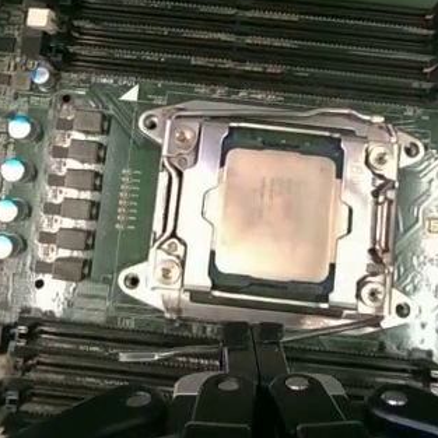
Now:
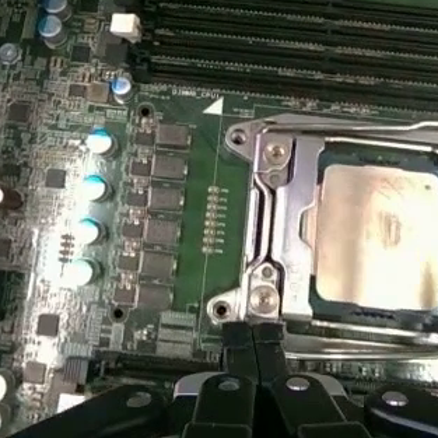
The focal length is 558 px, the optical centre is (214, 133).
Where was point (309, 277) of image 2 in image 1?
[210, 252]
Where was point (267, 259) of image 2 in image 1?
[173, 235]
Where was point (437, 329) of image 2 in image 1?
[325, 299]
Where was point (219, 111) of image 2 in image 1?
[134, 97]
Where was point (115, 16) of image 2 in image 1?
[31, 10]
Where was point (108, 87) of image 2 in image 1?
[29, 76]
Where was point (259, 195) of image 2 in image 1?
[168, 176]
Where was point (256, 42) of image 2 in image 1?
[170, 32]
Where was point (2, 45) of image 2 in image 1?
out of view
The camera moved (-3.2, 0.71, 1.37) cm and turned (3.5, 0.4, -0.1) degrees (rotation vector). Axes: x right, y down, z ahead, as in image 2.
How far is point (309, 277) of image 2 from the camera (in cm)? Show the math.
In image 1: (210, 252)
Lens distortion: small
With the camera's turn undone = (210, 252) rotated by (-3.5, -0.4, 0.1) degrees = (206, 288)
Shift in x = 206 - 309 = -103 px
Pixels from centre = 206 - 214 = -8 px
Depth = (focal length * move right - pixels from centre * move ahead) / shift = (558 * (-3.2) - (-8) * 1.37) / (-103) = (-1785.6 - (-10.96)) / (-103) = -1774.64 / (-103) = 17.2 cm
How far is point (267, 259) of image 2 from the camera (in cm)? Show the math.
In image 1: (173, 235)
Lens distortion: small
With the camera's turn undone = (173, 235) rotated by (-3.5, -0.4, 0.1) degrees = (168, 271)
Shift in x = 168 - 267 = -99 px
Pixels from centre = 168 - 214 = -46 px
Depth = (focal length * move right - pixels from centre * move ahead) / shift = (558 * (-3.2) - (-46) * 1.37) / (-99) = (-1785.6 - (-63.02)) / (-99) = -1722.58 / (-99) = 17.4 cm
